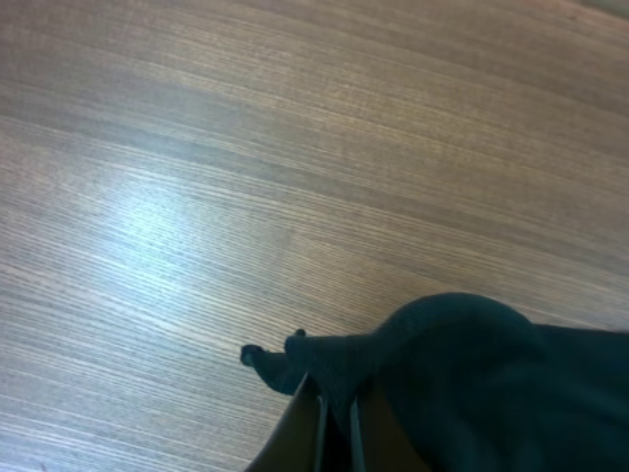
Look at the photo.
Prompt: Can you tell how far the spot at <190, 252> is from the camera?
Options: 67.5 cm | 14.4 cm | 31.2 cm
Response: 31.2 cm

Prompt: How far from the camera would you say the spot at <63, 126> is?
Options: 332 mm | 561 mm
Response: 332 mm

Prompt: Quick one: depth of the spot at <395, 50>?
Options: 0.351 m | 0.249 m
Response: 0.351 m

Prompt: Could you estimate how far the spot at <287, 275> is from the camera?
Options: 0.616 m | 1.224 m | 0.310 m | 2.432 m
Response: 0.310 m

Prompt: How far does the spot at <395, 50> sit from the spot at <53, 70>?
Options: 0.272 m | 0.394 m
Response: 0.272 m

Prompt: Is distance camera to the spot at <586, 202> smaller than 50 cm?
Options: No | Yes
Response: Yes

